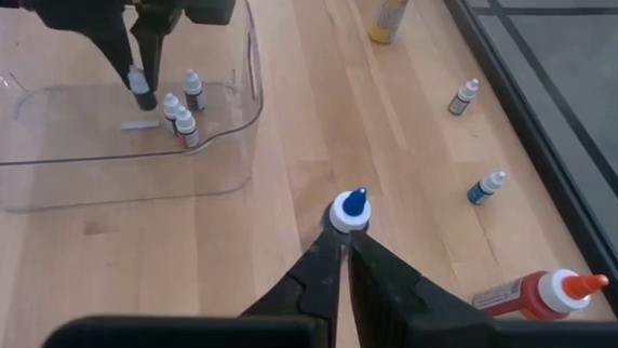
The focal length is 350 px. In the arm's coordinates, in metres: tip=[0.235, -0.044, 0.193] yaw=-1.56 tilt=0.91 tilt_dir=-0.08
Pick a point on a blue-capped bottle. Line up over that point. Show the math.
Blue-capped bottle: pixel (350, 209)
Where the gripper would land: (295, 346)
Gap right in the picture ≈ 0.028 m
Gap up in the picture ≈ 0.074 m
Picture right, in the arm's axes = (cos(yaw), sin(yaw)) = (cos(-1.56), sin(-1.56)) = (0.011, -1.000)
Picture up, in the arm's axes = (-sin(yaw), cos(yaw)) = (1.000, 0.011)
Move = gap right × picture right + gap up × picture up = 0.028 × (0.011, -1.000) + 0.074 × (1.000, 0.011) = (0.074, -0.027) m
Target = tip + move = (0.235, -0.044) + (0.074, -0.027) = (0.309, -0.071) m
Distance to move = √(0.074² + (-0.027)²) = 0.079 m
Lined up before the move (within 0.02 m)? 0.079 ≥ 0.02, so no
